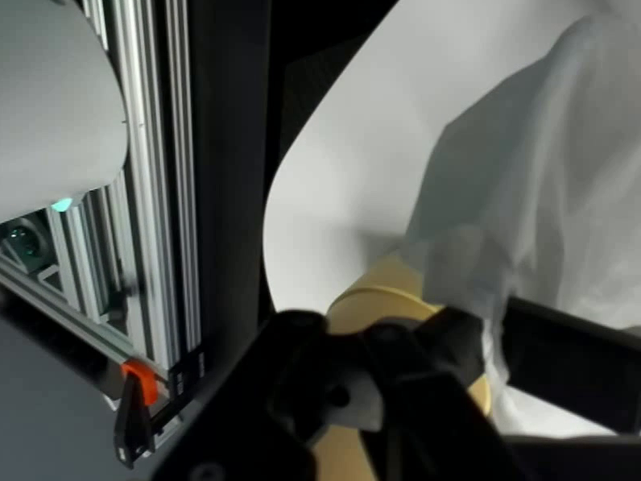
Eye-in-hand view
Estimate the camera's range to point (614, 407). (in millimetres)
91 millimetres.

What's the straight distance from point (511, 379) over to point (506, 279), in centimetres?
2.5 centimetres.

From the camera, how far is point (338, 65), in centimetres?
29.3 centimetres.

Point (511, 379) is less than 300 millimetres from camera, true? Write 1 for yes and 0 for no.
1

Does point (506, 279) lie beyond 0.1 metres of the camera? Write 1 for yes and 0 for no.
1

